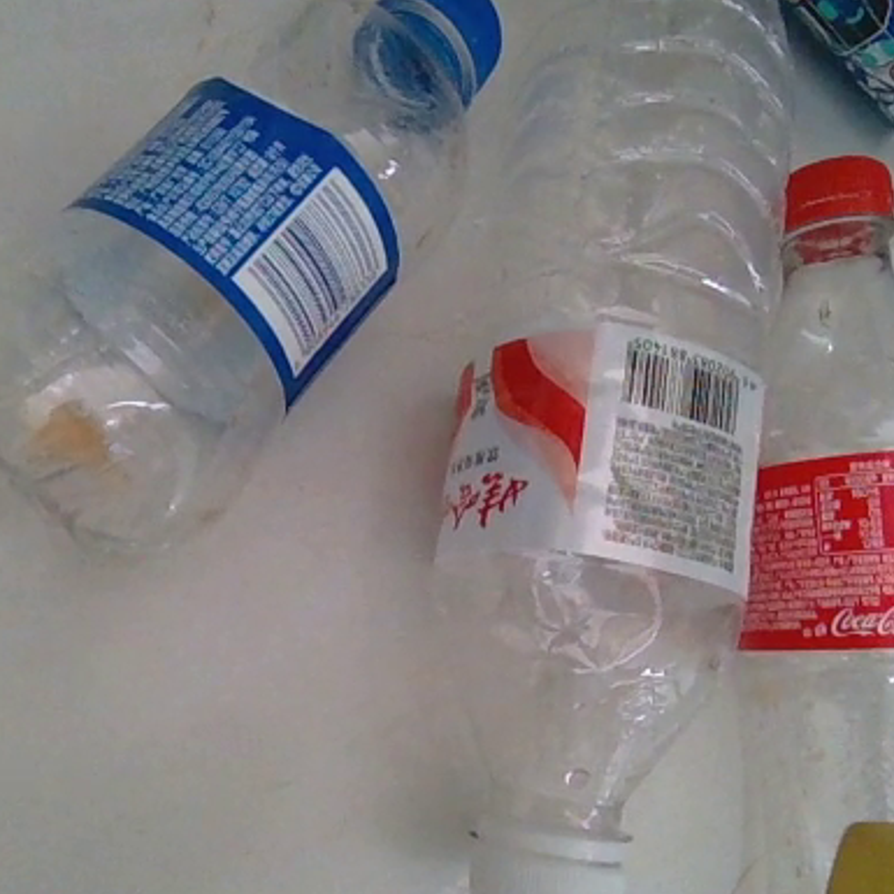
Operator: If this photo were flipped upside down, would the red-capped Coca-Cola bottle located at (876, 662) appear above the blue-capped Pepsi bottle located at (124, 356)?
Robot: Yes.
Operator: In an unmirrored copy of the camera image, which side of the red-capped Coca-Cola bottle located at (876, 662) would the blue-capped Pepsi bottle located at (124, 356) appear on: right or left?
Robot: Left.
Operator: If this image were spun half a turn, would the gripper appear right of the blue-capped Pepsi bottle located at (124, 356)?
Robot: No.
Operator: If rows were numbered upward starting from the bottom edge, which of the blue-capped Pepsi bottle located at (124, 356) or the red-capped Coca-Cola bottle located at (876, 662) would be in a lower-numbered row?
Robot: The red-capped Coca-Cola bottle.
